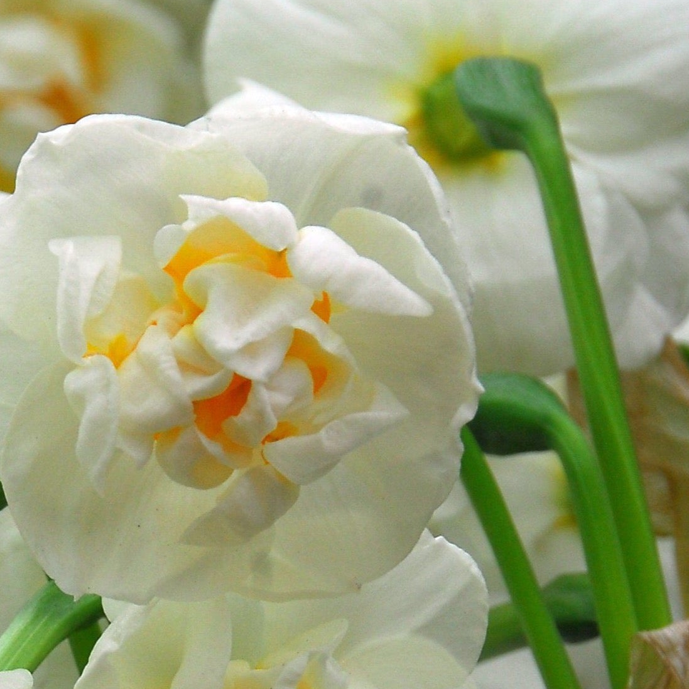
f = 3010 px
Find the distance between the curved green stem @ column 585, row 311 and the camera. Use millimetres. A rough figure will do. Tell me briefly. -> It's about 255 millimetres away.
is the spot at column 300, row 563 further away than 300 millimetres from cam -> no
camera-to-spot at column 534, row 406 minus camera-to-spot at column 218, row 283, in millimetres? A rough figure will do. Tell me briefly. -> Roughly 38 millimetres farther from the camera.
